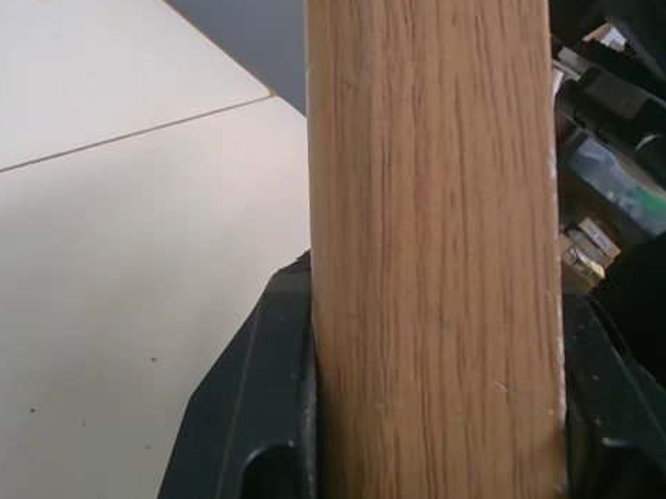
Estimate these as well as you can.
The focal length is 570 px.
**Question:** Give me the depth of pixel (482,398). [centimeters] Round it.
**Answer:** ~6 cm

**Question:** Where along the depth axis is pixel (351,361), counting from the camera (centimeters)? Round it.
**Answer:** ~7 cm

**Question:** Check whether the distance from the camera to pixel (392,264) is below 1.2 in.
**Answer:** No

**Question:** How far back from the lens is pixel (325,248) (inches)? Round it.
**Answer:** ~3 in

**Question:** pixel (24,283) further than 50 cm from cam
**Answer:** No

